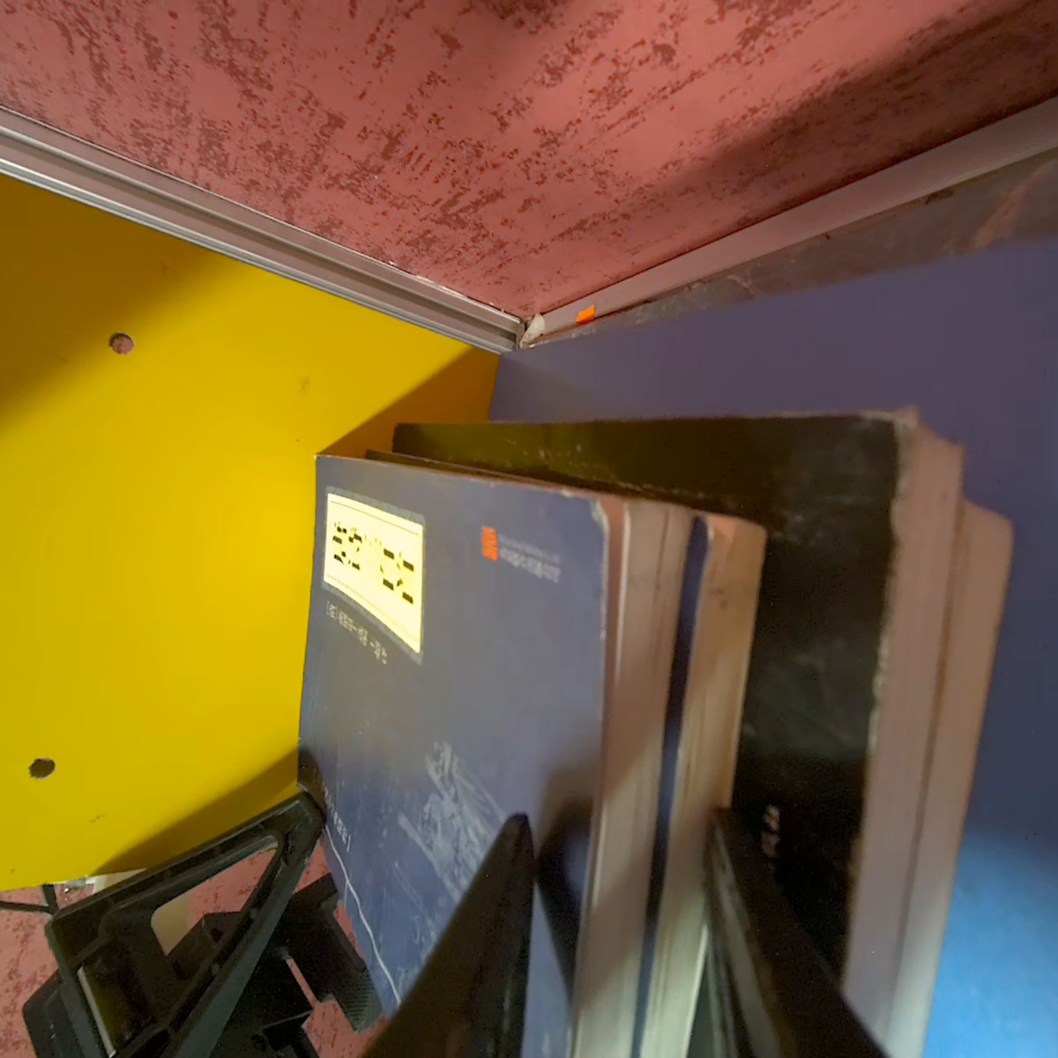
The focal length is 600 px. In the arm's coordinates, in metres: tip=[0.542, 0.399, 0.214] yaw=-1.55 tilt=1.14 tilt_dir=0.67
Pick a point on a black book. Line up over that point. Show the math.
Black book: at (810, 594)
Spot straight below the gripper: (604, 854)
Gap right in the image ≈ 0.036 m
Gap up in the image ≈ 0.034 m
Image right, in the arm's axes = (cos(yaw), sin(yaw)) = (cos(-1.55), sin(-1.55)) = (0.021, -1.000)
Image up, in the arm's axes = (-sin(yaw), cos(yaw)) = (1.000, 0.021)
Move = gap right × image right + gap up × image up = 0.036 × (0.021, -1.000) + 0.034 × (1.000, 0.021) = (0.035, -0.035) m
Target = tip + move = (0.542, 0.399) + (0.035, -0.035) = (0.577, 0.364) m
Length of the move = √(0.035² + (-0.035)²) = 0.049 m
Lined up to begin with (within 0.02 m)? 0.049 ≥ 0.02, so no
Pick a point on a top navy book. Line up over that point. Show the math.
Top navy book: at (471, 640)
Spot straight below the gripper: (604, 854)
Gap right in the image ≈ -0.025 m
Gap up in the image ≈ 0.034 m
Image right, in the arm's axes = (cos(yaw), sin(yaw)) = (cos(-1.55), sin(-1.55)) = (0.021, -1.000)
Image up, in the arm's axes = (-sin(yaw), cos(yaw)) = (1.000, 0.021)
Move = gap right × image right + gap up × image up = -0.025 × (0.021, -1.000) + 0.034 × (1.000, 0.021) = (0.033, 0.026) m
Target = tip + move = (0.542, 0.399) + (0.033, 0.026) = (0.575, 0.425) m
Length of the move = √(0.033² + 0.026²) = 0.042 m
Lined up to begin with (within 0.02 m)? 0.042 ≥ 0.02, so no
